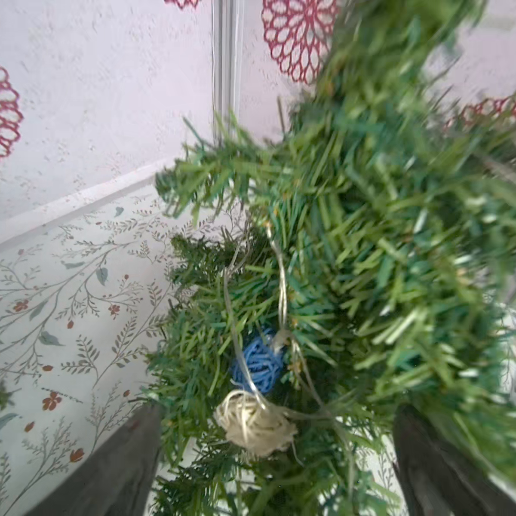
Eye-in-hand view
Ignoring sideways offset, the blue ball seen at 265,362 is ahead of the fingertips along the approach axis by 2.5 centimetres.
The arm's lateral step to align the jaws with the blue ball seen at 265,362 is 0.8 centimetres left.
